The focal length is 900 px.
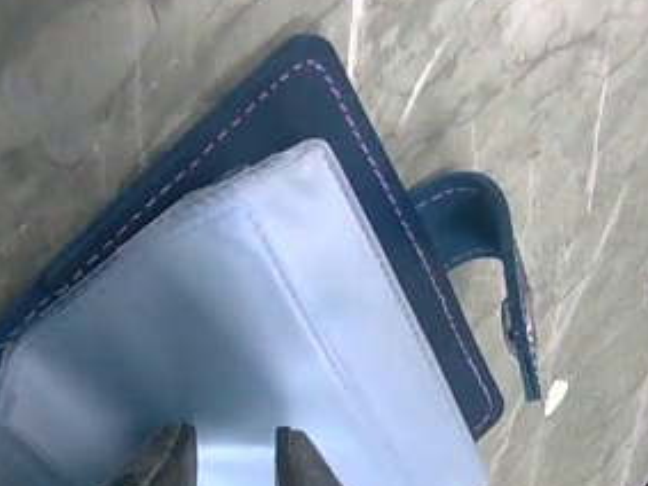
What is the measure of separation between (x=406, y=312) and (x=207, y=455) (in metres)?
0.040

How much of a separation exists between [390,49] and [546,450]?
0.423ft

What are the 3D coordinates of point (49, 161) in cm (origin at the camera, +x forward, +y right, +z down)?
(12.4, -3.8, -1.1)

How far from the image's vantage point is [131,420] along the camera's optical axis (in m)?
0.134

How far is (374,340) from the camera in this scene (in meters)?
0.147

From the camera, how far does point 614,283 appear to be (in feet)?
0.775

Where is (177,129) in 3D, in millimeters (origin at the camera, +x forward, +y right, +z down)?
(136, -22, -17)

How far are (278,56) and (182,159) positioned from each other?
2.3 cm

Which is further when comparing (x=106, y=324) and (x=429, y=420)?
(x=429, y=420)

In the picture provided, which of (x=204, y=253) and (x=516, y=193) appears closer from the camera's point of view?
(x=204, y=253)

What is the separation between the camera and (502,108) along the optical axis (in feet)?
0.607

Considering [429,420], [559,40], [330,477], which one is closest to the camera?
[330,477]

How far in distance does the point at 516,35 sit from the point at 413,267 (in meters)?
0.050

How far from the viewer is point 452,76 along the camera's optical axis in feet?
0.566

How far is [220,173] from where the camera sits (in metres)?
0.141

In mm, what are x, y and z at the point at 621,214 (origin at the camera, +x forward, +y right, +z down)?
(228, 73, -7)

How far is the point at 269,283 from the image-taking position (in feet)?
0.440

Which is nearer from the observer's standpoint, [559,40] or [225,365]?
[225,365]

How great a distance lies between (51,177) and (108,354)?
27 mm

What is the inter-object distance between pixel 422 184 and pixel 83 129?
7.3 cm

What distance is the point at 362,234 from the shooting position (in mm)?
140

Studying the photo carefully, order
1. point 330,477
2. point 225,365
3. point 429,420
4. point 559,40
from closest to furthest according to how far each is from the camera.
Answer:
point 330,477 < point 225,365 < point 429,420 < point 559,40

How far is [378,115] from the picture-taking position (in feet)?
0.534
